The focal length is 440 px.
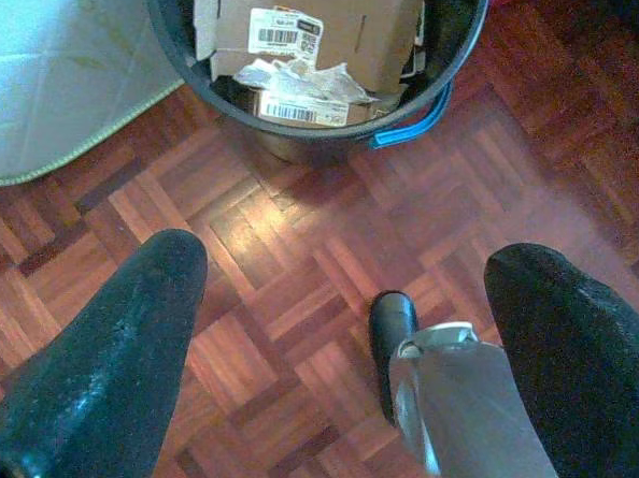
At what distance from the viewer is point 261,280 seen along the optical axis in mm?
630

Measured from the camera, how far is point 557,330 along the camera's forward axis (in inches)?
3.00

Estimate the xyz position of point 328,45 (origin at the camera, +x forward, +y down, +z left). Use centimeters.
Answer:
(47.4, -21.3, -1.0)

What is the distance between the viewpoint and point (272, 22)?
18.12 inches

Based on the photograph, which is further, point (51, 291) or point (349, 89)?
point (51, 291)

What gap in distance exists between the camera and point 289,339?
62.5 cm

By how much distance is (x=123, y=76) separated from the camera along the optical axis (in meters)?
0.530

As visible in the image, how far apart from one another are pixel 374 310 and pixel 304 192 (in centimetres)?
19.8

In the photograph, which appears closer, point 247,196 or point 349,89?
point 349,89

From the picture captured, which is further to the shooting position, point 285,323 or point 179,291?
point 285,323

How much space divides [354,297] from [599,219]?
0.389 m

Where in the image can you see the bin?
(324, 134)

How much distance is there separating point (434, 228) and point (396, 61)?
0.262 metres

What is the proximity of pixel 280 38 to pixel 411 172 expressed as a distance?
276 millimetres

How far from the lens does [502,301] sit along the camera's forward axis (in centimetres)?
9.6

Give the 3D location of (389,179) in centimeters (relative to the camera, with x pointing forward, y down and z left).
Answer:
(63.7, -8.7, -10.3)

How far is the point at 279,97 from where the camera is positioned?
1.519ft

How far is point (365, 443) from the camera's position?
0.616m
